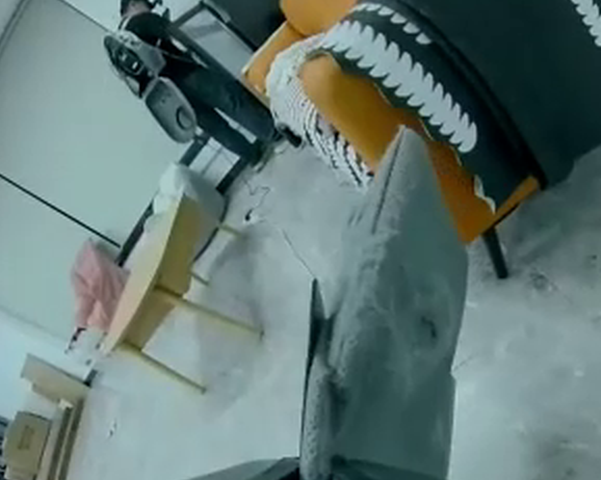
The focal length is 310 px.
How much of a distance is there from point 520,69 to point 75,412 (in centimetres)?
528.3

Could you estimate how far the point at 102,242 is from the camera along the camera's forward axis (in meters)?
3.187

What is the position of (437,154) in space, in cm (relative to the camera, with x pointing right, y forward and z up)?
(18.9, 42.4, 12.4)

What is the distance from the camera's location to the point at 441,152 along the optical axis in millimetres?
422

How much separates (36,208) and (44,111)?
1019 mm

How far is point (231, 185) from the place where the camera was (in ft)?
9.706

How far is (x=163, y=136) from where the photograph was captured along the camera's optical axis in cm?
291.3

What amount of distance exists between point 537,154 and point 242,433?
1.064 metres

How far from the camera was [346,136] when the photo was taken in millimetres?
447

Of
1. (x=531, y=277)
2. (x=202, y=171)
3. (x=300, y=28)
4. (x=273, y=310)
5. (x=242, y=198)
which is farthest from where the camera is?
(x=202, y=171)

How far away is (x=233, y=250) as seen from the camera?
1.908 metres

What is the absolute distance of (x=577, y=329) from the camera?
1.411 ft

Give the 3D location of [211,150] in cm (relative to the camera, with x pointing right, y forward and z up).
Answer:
(-84.4, 298.4, 86.6)

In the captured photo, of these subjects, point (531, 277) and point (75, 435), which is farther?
point (75, 435)

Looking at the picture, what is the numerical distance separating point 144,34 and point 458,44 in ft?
7.095

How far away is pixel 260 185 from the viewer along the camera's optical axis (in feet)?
7.300

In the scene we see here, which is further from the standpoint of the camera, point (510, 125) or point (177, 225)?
point (177, 225)

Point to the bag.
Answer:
[408,298]
